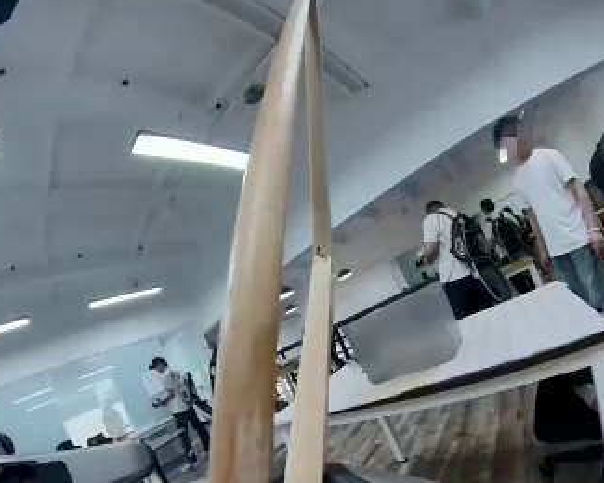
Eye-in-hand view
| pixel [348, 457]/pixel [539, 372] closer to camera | pixel [539, 372] |
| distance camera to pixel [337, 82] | 3.66 m |
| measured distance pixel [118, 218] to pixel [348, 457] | 4.86 m |
